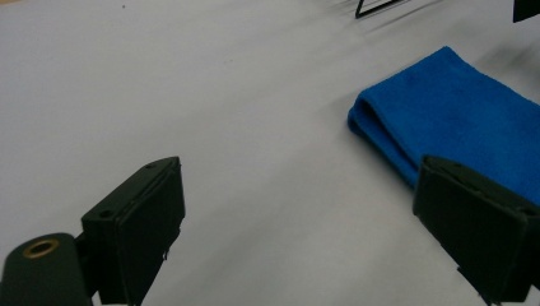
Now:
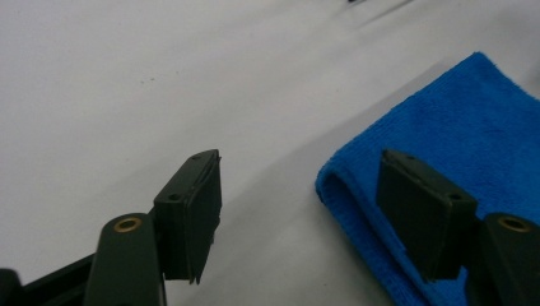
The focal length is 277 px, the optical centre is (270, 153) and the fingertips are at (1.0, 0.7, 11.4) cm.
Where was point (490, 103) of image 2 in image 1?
[456, 76]
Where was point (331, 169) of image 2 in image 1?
[361, 97]
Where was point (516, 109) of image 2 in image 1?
[472, 79]
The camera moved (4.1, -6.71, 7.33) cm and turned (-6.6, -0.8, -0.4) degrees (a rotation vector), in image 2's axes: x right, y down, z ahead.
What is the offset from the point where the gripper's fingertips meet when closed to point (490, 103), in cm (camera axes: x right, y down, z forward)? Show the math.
Match in image 1: (456, 76)
Lens distortion: small
Corrected for the turn = (456, 76) rotated by (6.6, 0.8, 0.4) degrees = (470, 41)
Disparity in y = 41 - 103 = -62 px
Pixels from centre = 41 - 153 = -112 px
Depth = (focal length × move down - pixels from centre × move ahead) / disparity = (277 × (-6.71) - (-112) × 7.33) / (-62) = (-1858.67 - (-820.96)) / (-62) = -1037.71 / (-62) = 16.7 cm
Right of the camera ≈ 13.4 cm
Down from the camera ≈ -3.0 cm
Offset = (right, down, depth) - fingertips = (13.4, -3.0, 16.7) - (1.0, 0.7, 11.4) = (12.4, -3.7, 5.3) cm
Between the fingers? no
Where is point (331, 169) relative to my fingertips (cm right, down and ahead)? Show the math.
Match in image 1: (361, 97)
Lens distortion: small
Corrected for the turn = (361, 97) rotated by (6.6, 0.8, 0.4) degrees = (369, 63)
Disparity in y = 63 - 169 = -106 px
Pixels from centre = 63 - 153 = -90 px
Depth = (focal length × move down - pixels from centre × move ahead) / disparity = (277 × (-6.71) - (-90) × 7.33) / (-106) = (-1858.67 - (-659.7)) / (-106) = -1198.97 / (-106) = 11.3 cm
Right of the camera = (x - centre x) × depth / focal length = (331 - 270) × 11.3 / 277 = 2.5 cm
Down from the camera = (y - centre y) × depth / focal length = (169 - 153) × 11.3 / 277 = 0.7 cm
Offset = (right, down, depth) - fingertips = (2.5, 0.7, 11.3) - (1.0, 0.7, 11.4) = (1.5, 0.0, -0.1) cm
Between the fingers? yes
